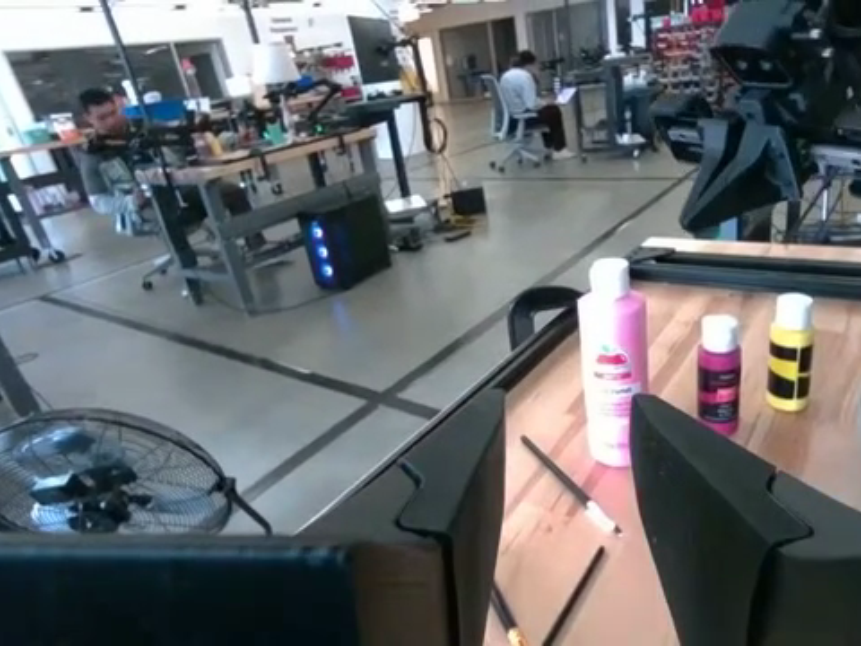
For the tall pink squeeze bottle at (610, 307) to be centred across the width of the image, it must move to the left.
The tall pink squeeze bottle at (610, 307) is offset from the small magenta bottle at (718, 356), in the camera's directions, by 9 centimetres left, 4 centimetres up and 4 centimetres back.
